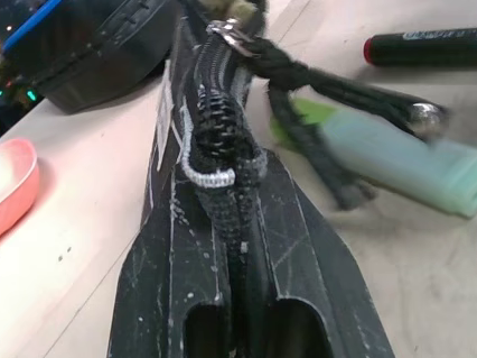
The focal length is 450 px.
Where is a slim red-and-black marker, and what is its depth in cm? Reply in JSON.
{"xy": [454, 45], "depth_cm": 21.7}
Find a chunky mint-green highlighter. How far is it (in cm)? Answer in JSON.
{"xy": [404, 158], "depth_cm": 17.4}
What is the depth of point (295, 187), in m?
0.074
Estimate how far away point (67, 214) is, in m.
0.327
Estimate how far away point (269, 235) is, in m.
0.066
